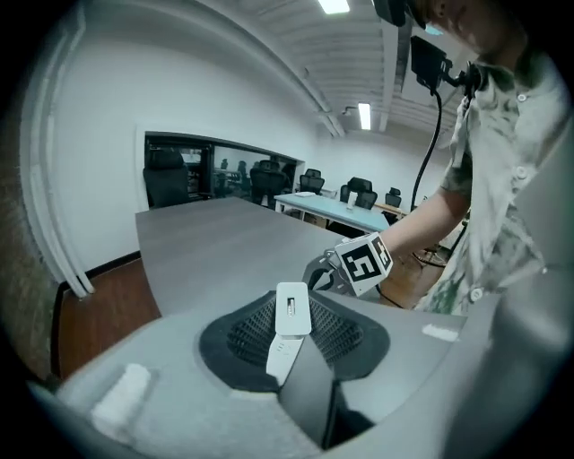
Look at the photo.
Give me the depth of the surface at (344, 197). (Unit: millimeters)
~1764 mm
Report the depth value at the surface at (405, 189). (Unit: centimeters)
~282 cm
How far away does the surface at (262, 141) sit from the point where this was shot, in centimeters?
~203 cm
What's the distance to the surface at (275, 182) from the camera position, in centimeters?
~176 cm
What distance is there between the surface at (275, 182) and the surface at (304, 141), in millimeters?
~2110 mm
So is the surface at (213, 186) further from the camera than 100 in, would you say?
No
